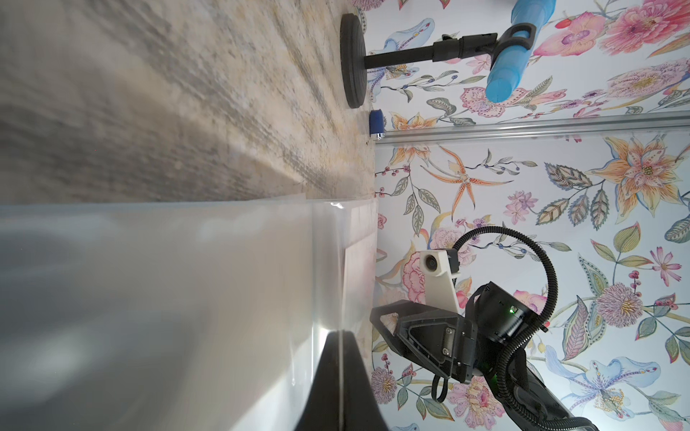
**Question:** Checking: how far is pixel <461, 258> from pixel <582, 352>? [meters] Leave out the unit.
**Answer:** 0.348

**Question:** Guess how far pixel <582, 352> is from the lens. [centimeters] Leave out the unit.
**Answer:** 61.3

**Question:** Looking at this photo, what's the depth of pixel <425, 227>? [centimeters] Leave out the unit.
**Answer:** 74.3

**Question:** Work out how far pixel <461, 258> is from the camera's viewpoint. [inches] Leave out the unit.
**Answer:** 27.9

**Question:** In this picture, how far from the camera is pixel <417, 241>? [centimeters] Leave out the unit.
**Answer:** 74.3

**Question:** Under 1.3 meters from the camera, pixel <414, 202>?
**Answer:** Yes

